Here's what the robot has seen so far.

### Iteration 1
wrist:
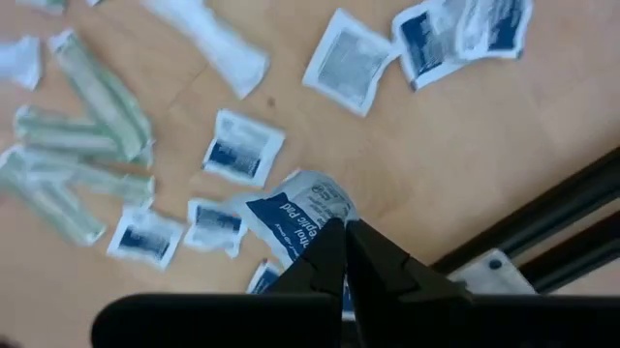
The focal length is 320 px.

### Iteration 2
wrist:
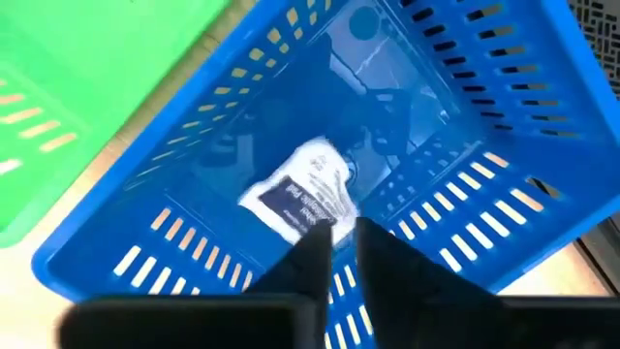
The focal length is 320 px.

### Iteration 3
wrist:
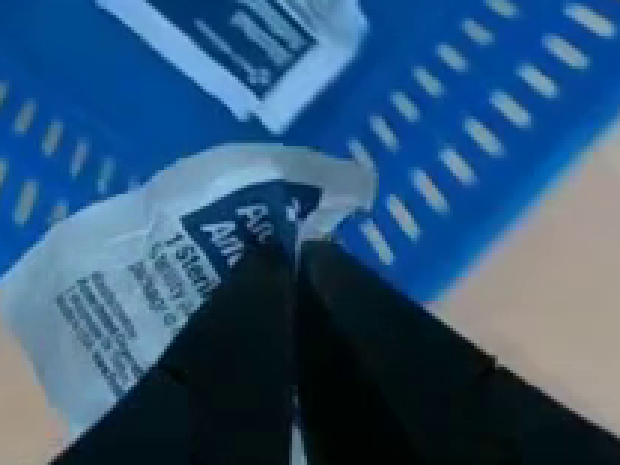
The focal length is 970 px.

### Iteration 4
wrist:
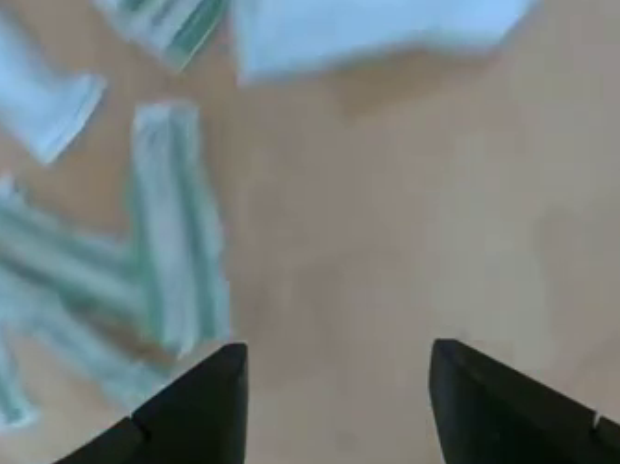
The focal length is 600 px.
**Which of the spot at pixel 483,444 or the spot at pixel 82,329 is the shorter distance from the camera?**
The spot at pixel 483,444

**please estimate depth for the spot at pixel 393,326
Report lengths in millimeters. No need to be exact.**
Roughly 219 millimeters

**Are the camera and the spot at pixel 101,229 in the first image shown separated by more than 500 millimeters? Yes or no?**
No

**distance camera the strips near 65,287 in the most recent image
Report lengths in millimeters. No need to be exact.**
Roughly 215 millimeters

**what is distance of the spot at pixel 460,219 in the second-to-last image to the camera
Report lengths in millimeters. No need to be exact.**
Roughly 172 millimeters

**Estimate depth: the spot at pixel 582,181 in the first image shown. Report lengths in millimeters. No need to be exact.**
Roughly 232 millimeters

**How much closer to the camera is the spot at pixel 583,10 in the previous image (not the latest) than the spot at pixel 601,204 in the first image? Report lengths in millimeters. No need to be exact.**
52 millimeters

